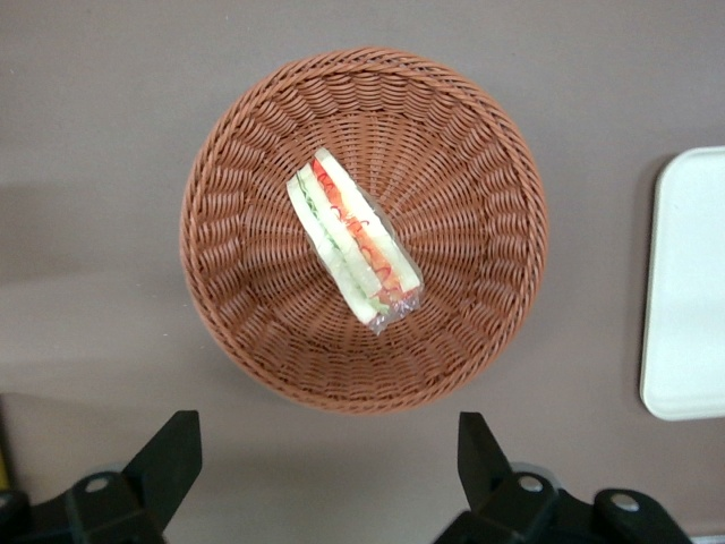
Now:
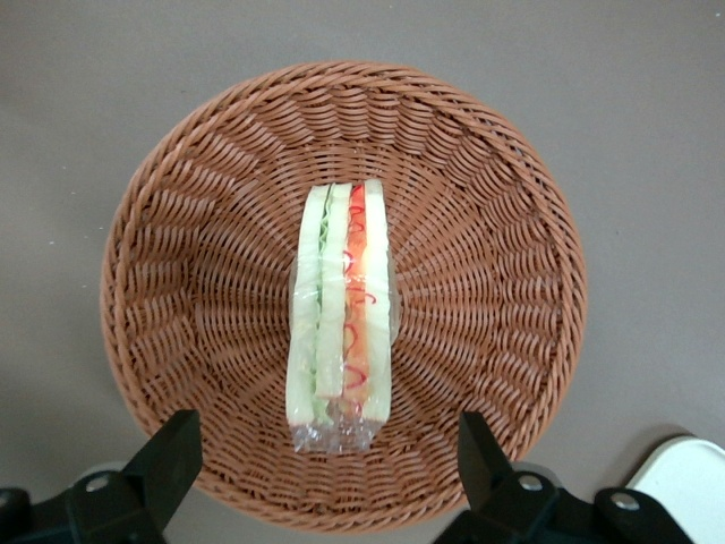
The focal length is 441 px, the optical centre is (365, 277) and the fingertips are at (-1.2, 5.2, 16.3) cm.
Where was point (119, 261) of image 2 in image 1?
[210, 311]
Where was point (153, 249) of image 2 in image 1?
[223, 292]
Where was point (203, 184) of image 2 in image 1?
[222, 231]
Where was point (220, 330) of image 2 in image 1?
[299, 314]
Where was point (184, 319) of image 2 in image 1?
[273, 323]
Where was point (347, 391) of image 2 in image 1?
[384, 283]
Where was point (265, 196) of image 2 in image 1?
[263, 211]
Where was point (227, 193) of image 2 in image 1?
[240, 226]
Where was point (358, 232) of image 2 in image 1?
[331, 189]
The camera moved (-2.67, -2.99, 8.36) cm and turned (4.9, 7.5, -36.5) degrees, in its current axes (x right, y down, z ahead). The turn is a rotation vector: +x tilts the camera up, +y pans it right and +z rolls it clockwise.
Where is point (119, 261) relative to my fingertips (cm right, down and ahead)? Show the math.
Match in image 1: (210, 311)
Lens distortion: small
Without the rotation = (210, 311) rotated by (-4.9, -7.5, 36.5) degrees = (144, 226)
Shift in y = 226 − 261 = -35 px
Pixels from centre = 226 − 277 = -51 px
Depth = (focal length × move down − pixels from centre × move ahead) ÷ shift = (441 × (-2.99) − (-51) × 8.36) ÷ (-35) = (-1318.59 − (-426.36)) ÷ (-35) = -892.23 ÷ (-35) = 25.5 cm
Right of the camera ≈ -14.4 cm
Down from the camera ≈ -1.0 cm
From the fingertips = (right, down, depth) − fingertips = (-14.4, -1.0, 25.5) − (-1.2, 5.2, 16.3) = (-13.2, -6.2, 9.2) cm
Would closing now pinch that exact spot? no
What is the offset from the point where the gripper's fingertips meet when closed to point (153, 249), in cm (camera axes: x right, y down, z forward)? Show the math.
Match in image 1: (223, 292)
Lens distortion: small
Without the rotation = (223, 292) rotated by (-4.9, -7.5, 36.5) degrees = (169, 219)
Shift in y = 219 − 249 = -30 px
Pixels from centre = 219 − 277 = -58 px
Depth = (focal length × move down − pixels from centre × move ahead) ÷ shift = (441 × (-2.99) − (-58) × 8.36) ÷ (-30) = (-1318.59 − (-484.88)) ÷ (-30) = -833.71 ÷ (-30) = 27.8 cm
Right of the camera = (x − centre x) × depth ÷ focal length = (153 − 365) × 27.8 ÷ 441 = -13.4 cm
Down from the camera = (y − centre y) × depth ÷ focal length = (249 − 277) × 27.8 ÷ 441 = -1.8 cm
From the fingertips = (right, down, depth) − fingertips = (-13.4, -1.8, 27.8) − (-1.2, 5.2, 16.3) = (-12.2, -7.0, 11.5) cm
Would closing now pinch that exact spot? no
